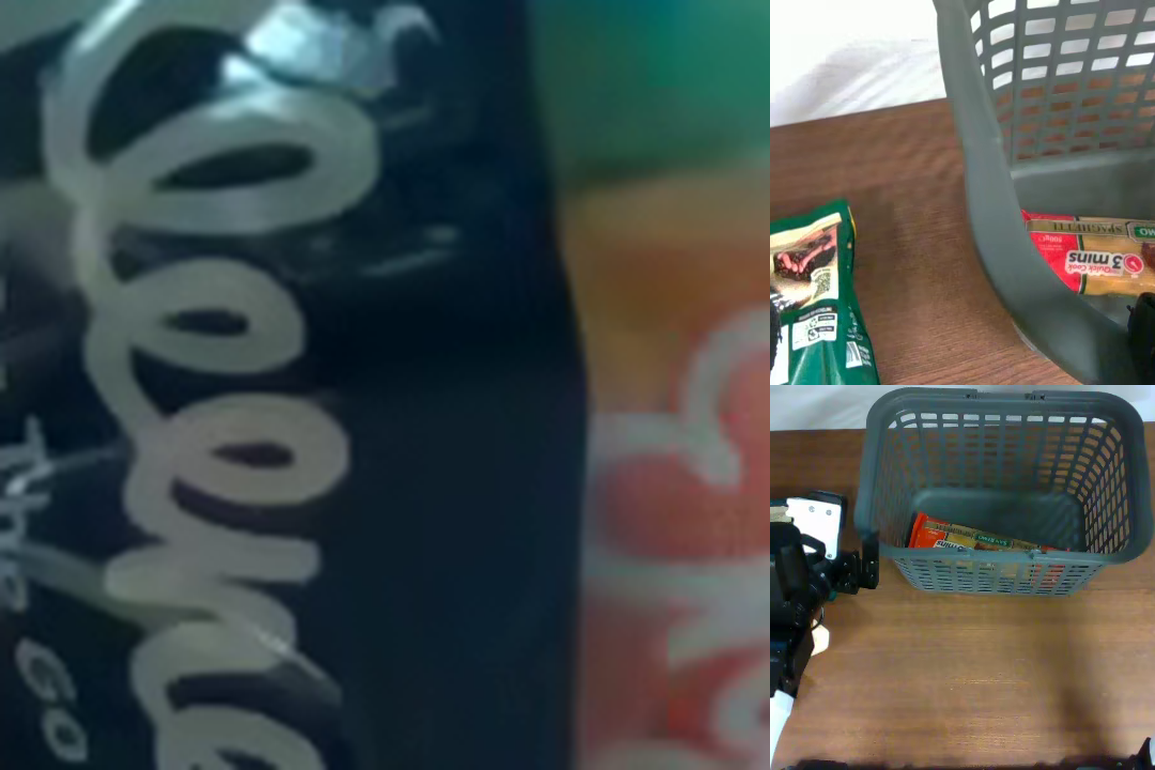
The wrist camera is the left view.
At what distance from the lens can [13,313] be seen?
0.235 ft

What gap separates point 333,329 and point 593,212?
0.036 ft

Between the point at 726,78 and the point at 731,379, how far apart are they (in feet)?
0.039

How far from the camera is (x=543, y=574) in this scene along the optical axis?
0.064m

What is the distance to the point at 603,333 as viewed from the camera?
6.4 cm

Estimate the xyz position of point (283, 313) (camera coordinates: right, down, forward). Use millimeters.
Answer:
(-4, -3, 66)

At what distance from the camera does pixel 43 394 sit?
0.071 meters

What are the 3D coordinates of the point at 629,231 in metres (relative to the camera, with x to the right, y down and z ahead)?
(0.010, -0.006, 0.065)

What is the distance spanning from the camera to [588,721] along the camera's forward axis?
0.064 meters

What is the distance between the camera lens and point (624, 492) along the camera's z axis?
64 millimetres

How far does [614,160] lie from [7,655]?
0.112 feet

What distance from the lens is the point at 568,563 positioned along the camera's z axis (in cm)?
6.4

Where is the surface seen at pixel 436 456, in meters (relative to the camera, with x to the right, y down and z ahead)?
(0.002, 0.003, 0.065)

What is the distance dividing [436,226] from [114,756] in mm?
27

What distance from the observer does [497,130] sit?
0.065 meters

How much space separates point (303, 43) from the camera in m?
0.066
